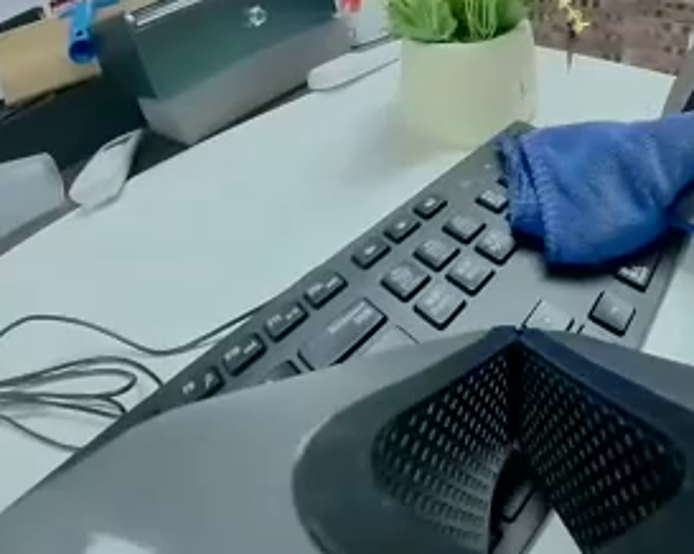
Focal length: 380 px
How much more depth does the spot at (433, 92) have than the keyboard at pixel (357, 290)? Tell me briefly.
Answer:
About 7.5 cm further away.
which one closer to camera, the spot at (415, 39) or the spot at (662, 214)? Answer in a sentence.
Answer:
The spot at (662, 214) is nearer the lens.
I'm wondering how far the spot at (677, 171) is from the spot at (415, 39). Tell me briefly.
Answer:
~19.7 cm
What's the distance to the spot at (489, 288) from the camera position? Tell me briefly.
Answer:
15.2 cm from the camera.
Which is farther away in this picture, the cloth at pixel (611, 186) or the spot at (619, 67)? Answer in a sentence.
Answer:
The spot at (619, 67) is more distant.
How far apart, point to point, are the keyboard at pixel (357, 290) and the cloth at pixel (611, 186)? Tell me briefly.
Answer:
~11.5 cm
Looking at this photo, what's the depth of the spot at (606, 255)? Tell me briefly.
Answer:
13.6 cm.
